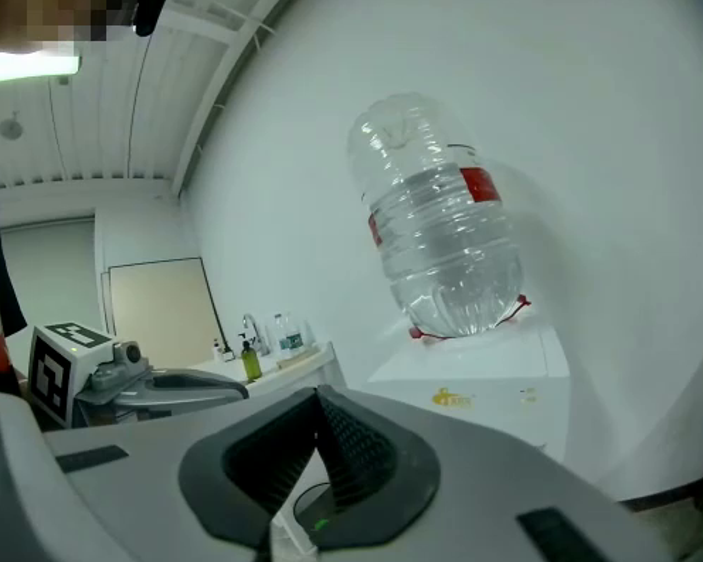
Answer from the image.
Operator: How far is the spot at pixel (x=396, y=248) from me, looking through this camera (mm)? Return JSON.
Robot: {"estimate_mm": 379}
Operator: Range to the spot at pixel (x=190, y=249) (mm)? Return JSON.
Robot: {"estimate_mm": 1894}
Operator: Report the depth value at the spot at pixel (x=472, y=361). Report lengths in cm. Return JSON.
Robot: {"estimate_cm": 29.5}
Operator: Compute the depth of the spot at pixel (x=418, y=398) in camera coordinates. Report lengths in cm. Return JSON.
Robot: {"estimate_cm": 31.0}
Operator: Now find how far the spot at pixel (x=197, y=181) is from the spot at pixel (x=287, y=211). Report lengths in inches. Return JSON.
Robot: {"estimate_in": 64.1}
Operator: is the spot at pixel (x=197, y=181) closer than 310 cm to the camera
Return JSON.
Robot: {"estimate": true}
